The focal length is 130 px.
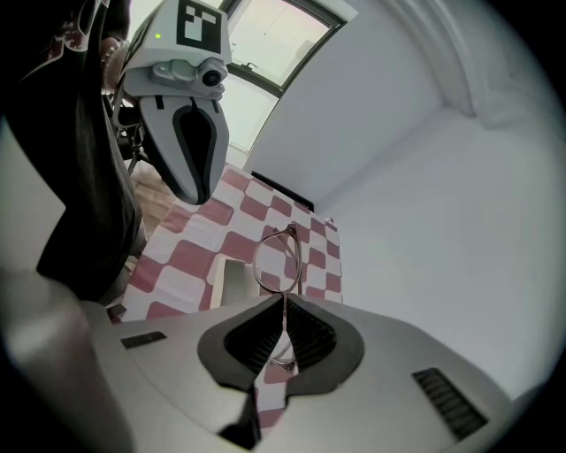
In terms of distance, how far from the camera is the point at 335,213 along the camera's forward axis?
144.1cm

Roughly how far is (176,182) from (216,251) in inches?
9.13

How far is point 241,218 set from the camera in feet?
1.186

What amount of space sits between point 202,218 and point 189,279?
5.65 inches

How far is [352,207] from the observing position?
4.102 ft

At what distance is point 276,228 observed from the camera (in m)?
0.417

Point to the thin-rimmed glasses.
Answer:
(278,258)

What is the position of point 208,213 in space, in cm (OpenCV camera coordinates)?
(-19.2, -3.2, 31.2)

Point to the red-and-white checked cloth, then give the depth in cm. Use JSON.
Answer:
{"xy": [190, 257], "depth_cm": 25.0}

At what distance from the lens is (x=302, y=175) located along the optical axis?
1514 millimetres

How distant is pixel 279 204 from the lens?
0.471 meters

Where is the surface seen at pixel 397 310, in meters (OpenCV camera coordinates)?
(0.694, 0.513, 0.590)

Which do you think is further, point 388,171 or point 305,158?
point 305,158

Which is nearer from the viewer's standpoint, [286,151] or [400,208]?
[400,208]

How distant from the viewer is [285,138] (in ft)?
3.759

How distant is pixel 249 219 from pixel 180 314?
0.926 feet

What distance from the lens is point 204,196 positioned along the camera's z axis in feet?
0.359

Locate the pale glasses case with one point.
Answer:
(232, 280)

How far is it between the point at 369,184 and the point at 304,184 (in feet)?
2.479

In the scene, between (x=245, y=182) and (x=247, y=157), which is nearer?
(x=245, y=182)
